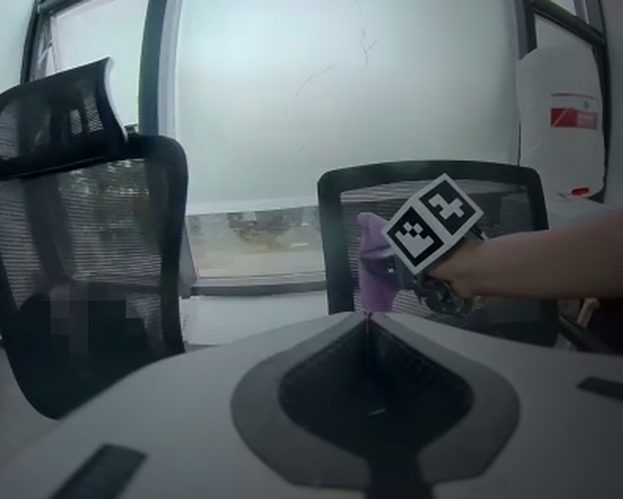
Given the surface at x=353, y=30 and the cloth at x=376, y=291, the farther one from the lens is the surface at x=353, y=30.
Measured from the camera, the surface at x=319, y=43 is 72.7 centimetres away.
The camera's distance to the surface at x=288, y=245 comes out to 110.3 centimetres.
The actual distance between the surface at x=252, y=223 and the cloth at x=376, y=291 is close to 78.3 centimetres.
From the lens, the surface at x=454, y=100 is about 79.6 centimetres away.
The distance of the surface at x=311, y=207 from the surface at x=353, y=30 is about 78.7 centimetres.
